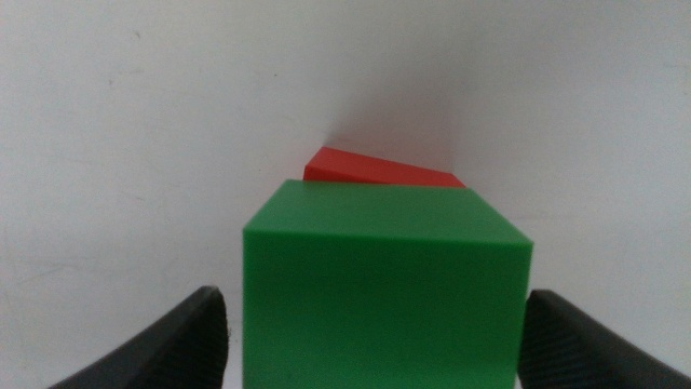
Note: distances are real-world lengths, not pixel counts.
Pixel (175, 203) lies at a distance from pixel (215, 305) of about 3 inches.
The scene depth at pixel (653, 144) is 7 inches.
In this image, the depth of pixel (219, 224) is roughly 7 inches.
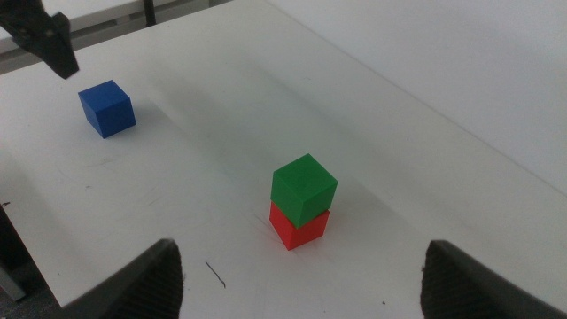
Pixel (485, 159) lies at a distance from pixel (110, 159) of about 22 inches.
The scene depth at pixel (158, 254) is 4 inches.
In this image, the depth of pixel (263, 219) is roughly 20 inches.
